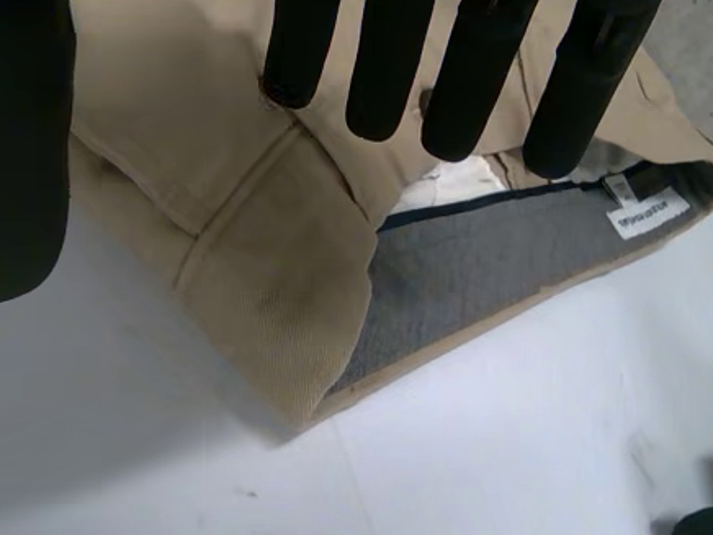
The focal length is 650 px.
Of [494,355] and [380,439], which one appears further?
[494,355]

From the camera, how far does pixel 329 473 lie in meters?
0.164

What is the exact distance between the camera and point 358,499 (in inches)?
6.60

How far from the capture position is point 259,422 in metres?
0.156

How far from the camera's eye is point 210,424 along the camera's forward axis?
14.7 cm

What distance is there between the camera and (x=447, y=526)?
185 millimetres

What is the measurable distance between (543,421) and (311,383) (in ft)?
0.390

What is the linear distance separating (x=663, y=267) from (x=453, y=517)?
10.66 inches

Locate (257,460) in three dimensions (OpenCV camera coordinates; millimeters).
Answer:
(-24, 46, 151)

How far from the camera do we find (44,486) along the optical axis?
0.117m

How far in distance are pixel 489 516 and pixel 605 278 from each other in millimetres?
172

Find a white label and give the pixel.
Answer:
[648, 208]

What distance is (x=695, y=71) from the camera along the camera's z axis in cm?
60.6

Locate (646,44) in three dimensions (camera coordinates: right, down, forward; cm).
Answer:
(27.5, -21.2, 63.1)

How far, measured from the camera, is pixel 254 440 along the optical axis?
153mm

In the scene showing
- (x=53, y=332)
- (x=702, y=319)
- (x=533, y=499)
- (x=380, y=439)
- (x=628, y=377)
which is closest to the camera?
(x=53, y=332)

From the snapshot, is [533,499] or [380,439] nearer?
[380,439]

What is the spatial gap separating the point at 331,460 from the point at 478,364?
3.16 inches
